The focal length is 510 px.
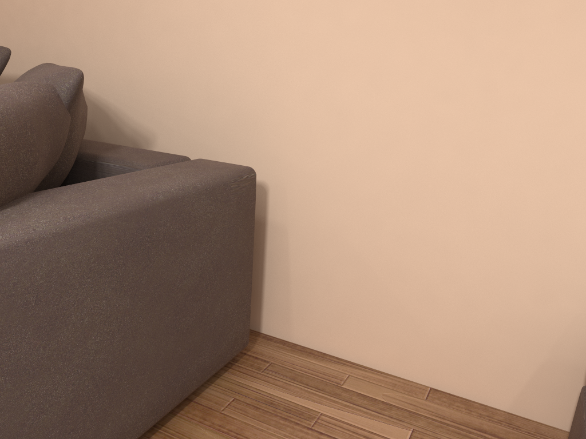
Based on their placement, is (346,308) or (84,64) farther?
(84,64)

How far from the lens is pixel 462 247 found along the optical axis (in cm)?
169

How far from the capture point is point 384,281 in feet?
6.08

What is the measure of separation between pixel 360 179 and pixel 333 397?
77 cm

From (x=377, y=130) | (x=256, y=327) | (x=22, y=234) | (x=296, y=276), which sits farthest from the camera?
(x=256, y=327)

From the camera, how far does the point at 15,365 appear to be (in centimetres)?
101

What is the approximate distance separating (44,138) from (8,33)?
5.18 ft

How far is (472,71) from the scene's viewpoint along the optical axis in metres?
1.56

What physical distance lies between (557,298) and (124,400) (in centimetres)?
132

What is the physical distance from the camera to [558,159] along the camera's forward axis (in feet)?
4.94

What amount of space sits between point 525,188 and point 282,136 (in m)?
0.85

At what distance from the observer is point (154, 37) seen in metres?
2.07

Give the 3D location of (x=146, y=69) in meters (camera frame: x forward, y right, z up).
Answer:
(2.12, -0.61, 0.63)

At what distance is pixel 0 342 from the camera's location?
0.97 m

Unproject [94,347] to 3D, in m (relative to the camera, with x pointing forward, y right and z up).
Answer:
(1.19, -0.47, -0.30)

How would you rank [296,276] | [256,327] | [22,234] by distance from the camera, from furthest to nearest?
[256,327]
[296,276]
[22,234]

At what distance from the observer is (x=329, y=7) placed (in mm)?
1712

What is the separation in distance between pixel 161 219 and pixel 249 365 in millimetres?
833

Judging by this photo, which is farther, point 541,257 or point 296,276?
point 296,276

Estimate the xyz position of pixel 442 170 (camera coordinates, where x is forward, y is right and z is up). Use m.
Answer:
(1.67, 0.49, 0.16)

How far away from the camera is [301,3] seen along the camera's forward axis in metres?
1.75

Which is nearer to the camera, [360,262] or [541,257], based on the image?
[541,257]

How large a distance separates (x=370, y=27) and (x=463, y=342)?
1.12 m
